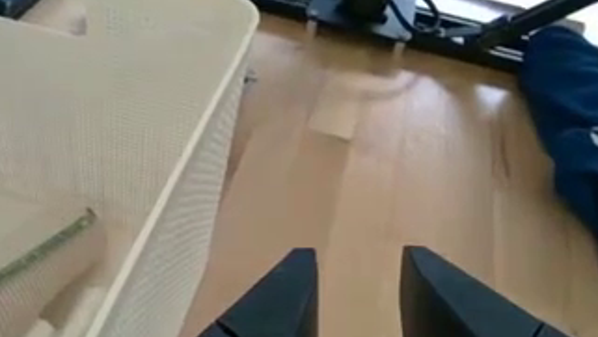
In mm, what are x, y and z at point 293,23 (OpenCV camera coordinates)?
(-7, -180, 749)

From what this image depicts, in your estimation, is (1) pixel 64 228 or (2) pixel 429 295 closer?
(2) pixel 429 295

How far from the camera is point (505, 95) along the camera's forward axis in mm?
709

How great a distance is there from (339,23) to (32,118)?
0.411 m

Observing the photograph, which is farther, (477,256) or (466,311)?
(477,256)

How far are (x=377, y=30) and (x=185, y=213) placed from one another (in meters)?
0.508

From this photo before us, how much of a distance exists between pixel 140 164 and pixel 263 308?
0.354 metres

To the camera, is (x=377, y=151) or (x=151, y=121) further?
(x=377, y=151)

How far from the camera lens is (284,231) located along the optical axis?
1.676 feet

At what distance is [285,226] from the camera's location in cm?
51.5

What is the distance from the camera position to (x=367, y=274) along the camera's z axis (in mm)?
492

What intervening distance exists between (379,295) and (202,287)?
14.0 cm

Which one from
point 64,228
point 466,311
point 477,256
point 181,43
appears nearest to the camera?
point 466,311

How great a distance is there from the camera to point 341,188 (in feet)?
1.832

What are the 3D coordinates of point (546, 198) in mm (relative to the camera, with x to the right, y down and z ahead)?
(242, 29, 592)

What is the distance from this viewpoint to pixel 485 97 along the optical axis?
27.54 inches

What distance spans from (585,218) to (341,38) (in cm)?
34.8

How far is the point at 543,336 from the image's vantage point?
0.070m

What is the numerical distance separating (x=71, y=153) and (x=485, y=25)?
52.2 centimetres

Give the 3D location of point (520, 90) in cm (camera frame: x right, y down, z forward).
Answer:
(26.3, -9.3, 72.0)

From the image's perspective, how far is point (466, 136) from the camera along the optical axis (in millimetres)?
642

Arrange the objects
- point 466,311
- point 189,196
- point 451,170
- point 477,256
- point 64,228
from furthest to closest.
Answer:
point 451,170
point 477,256
point 64,228
point 189,196
point 466,311

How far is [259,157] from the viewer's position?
0.570m
